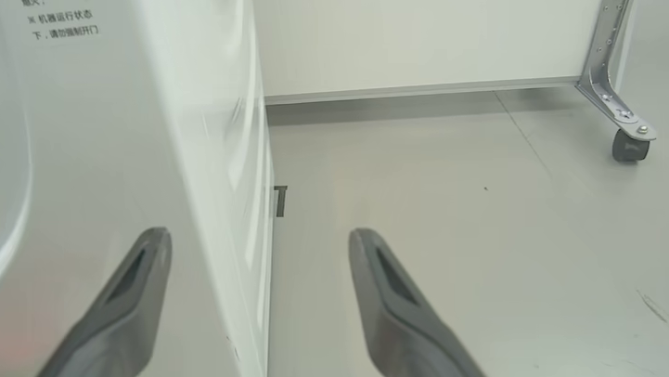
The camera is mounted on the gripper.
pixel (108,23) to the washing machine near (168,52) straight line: 2.7 centimeters
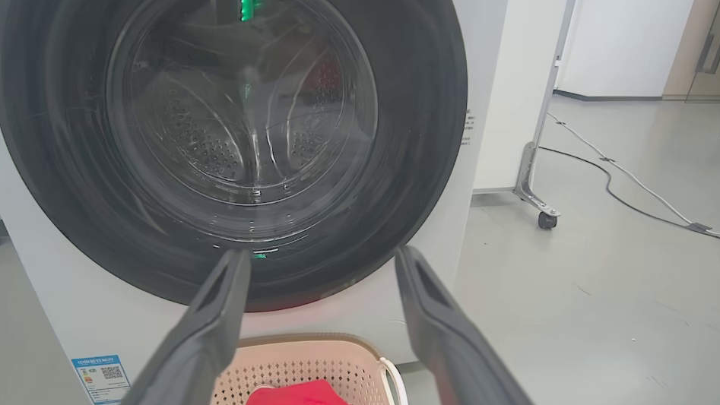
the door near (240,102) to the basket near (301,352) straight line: 34.0 centimeters
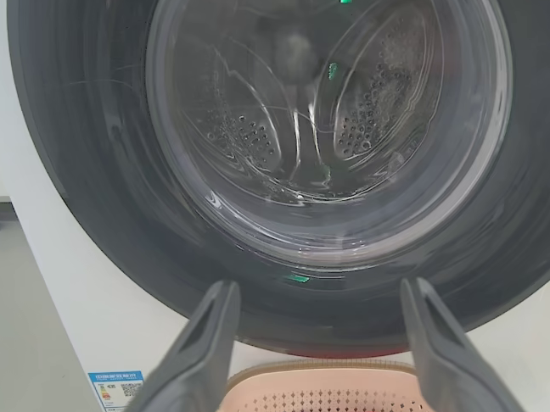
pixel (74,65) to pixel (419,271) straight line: 32.1 centimeters
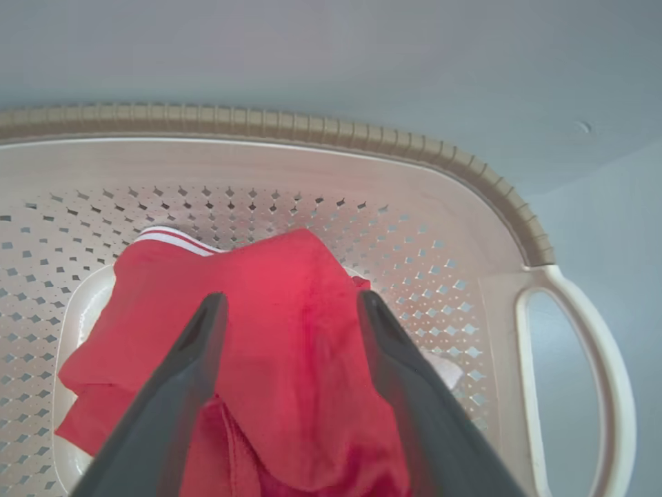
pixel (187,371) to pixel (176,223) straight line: 10.0 centimeters
